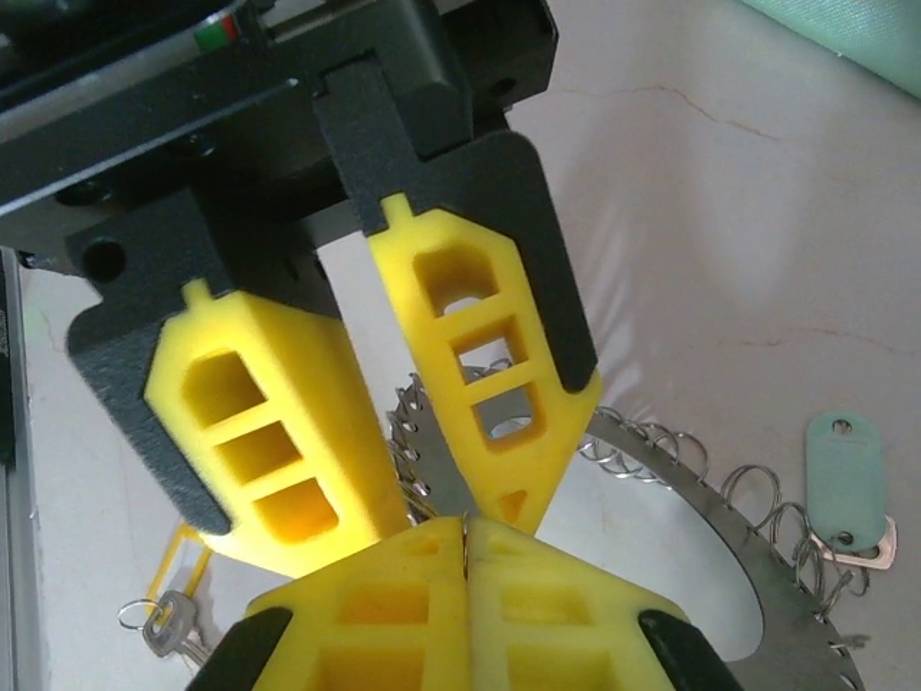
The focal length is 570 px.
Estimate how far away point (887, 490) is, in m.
0.192
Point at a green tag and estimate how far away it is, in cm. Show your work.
Pixel: (845, 475)
Endpoints: (846, 413), (846, 550)
Apparent size = 550 - 413 = 137 px
Physical size: about 4.9 cm
Distance from the camera = focal length * physical size / apparent size = 570 * 4.9 / 137 = 20.4 cm
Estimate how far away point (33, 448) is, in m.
0.325
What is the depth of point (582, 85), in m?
0.320
